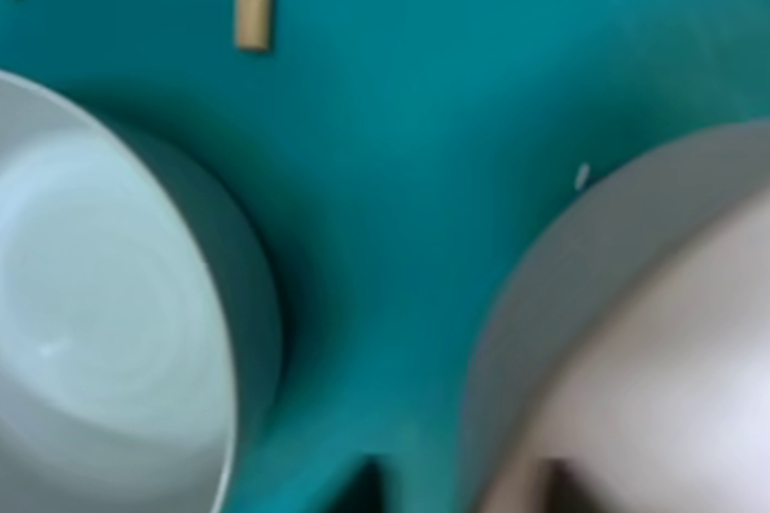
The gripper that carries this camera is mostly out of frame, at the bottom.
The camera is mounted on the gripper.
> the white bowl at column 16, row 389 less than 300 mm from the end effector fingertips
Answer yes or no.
yes
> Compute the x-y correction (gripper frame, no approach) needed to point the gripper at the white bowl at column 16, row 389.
left 118 mm, down 44 mm
